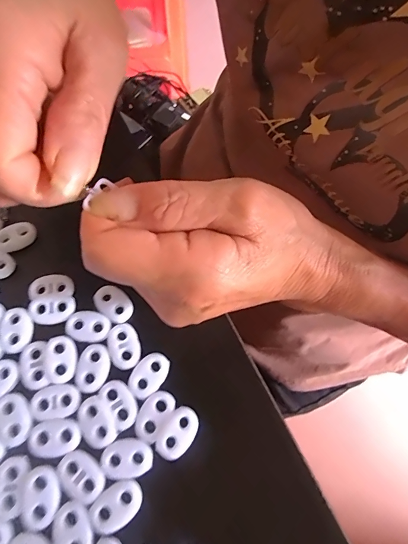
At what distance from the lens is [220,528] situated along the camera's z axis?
0.723 ft

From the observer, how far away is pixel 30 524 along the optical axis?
0.17 m

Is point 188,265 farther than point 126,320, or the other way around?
point 126,320

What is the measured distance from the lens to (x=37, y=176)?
136 mm

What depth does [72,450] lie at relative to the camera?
0.585 ft

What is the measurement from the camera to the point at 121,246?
0.458 ft

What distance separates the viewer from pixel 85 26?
0.13 m

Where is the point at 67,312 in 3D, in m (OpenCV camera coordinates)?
(-0.072, 0.020, 0.198)

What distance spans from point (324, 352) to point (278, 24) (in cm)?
27.2

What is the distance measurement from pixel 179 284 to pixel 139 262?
0.02 metres

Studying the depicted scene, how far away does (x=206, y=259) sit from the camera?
0.464ft

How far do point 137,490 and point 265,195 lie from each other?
14.1cm

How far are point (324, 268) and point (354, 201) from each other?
0.169ft

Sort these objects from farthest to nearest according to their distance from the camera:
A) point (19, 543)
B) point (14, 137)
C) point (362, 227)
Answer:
point (362, 227)
point (19, 543)
point (14, 137)

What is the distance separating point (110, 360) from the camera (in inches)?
7.61

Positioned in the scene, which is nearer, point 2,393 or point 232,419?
point 2,393

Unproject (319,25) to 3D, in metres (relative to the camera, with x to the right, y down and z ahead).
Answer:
(0.057, -0.123, 0.174)

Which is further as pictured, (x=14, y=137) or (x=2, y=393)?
(x=2, y=393)

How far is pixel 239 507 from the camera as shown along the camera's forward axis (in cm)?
22.4

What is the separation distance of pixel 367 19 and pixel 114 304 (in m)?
0.19

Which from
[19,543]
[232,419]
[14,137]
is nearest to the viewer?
[14,137]

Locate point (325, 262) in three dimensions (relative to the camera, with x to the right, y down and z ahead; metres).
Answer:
(0.058, -0.006, 0.180)

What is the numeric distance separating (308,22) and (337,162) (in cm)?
7.2
